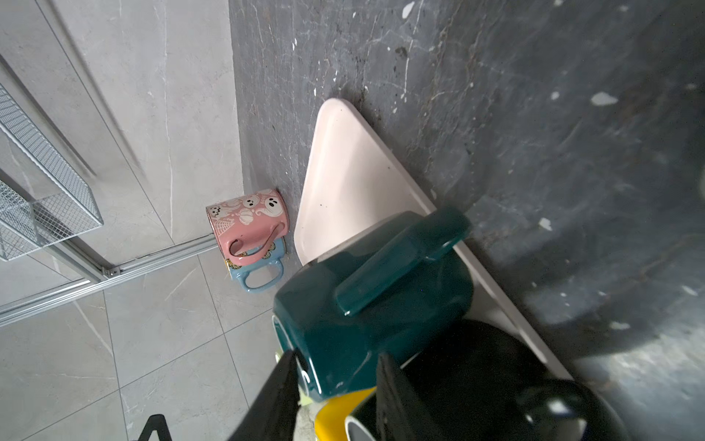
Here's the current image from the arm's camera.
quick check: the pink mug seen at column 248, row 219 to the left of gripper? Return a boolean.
true
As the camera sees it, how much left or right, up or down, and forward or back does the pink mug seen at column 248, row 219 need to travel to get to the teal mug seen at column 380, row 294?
16.4 centimeters to the right; 3.8 centimeters down; 26.6 centimeters back
